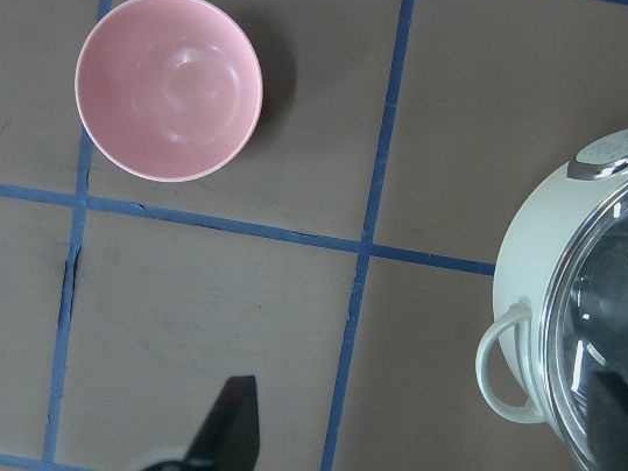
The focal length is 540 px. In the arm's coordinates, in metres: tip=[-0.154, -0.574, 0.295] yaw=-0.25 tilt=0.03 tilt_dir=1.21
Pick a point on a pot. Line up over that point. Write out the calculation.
Pot: at (620, 273)
Going straight down, the gripper lands at: (390, 235)
Gap right in the picture ≈ 0.176 m
Gap up in the picture ≈ -0.025 m
Picture right, in the arm's axes = (cos(yaw), sin(yaw)) = (cos(-0.25), sin(-0.25)) = (0.969, -0.247)
Picture up, in the arm's axes = (-sin(yaw), cos(yaw)) = (0.247, 0.969)
Move = gap right × picture right + gap up × picture up = 0.176 × (0.969, -0.247) + (-0.025) × (0.247, 0.969) = (0.164, -0.068) m
Target = tip + move = (-0.154, -0.574) + (0.164, -0.068) = (0.010, -0.642) m
Length of the move = √(0.164² + (-0.068)²) = 0.178 m
Lined up before moving (within 0.02 m)? 0.178 ≥ 0.02, so no
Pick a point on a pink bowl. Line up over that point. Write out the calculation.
Pink bowl: at (169, 74)
Going straight down, the gripper lands at: (390, 235)
Gap right in the picture ≈ -0.175 m
Gap up in the picture ≈ 0.135 m
Picture right, in the arm's axes = (cos(yaw), sin(yaw)) = (cos(-0.25), sin(-0.25)) = (0.969, -0.247)
Picture up, in the arm's axes = (-sin(yaw), cos(yaw)) = (0.247, 0.969)
Move = gap right × picture right + gap up × picture up = -0.175 × (0.969, -0.247) + 0.135 × (0.247, 0.969) = (-0.136, 0.174) m
Target = tip + move = (-0.154, -0.574) + (-0.136, 0.174) = (-0.290, -0.400) m
Length of the move = √((-0.136)² + 0.174²) = 0.221 m
Lined up before moving (within 0.02 m)? 0.221 ≥ 0.02, so no
